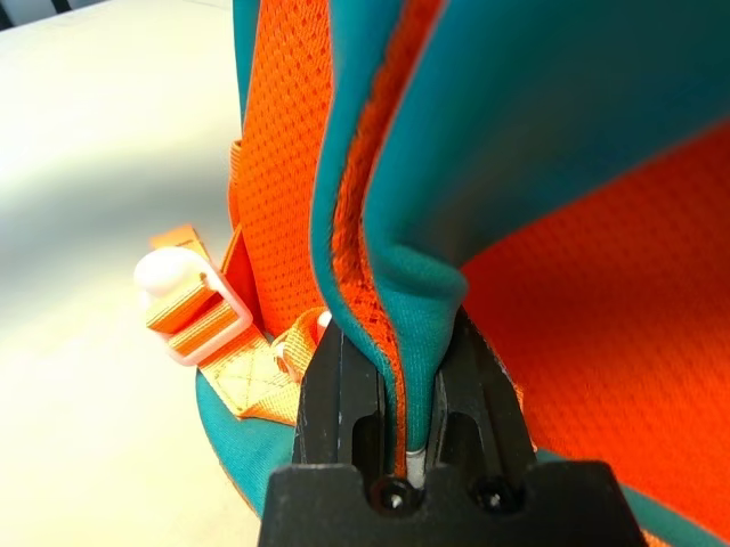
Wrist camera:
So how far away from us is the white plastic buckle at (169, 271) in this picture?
13.3 cm.
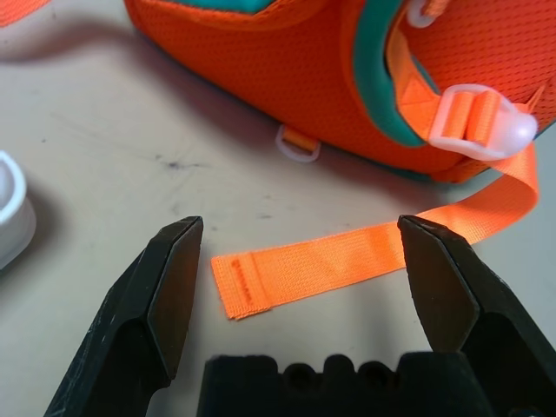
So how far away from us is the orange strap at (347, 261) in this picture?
16.2 cm.
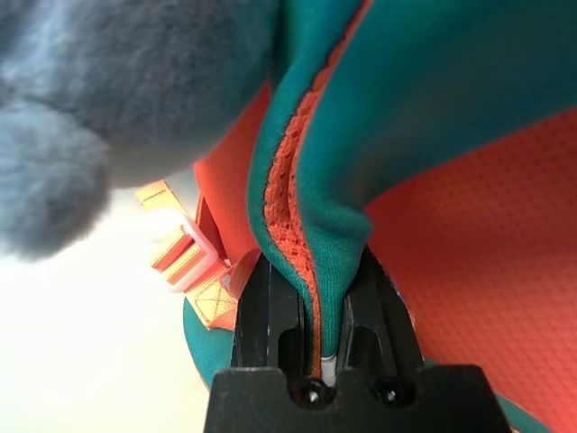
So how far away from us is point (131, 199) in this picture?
28.7 cm.
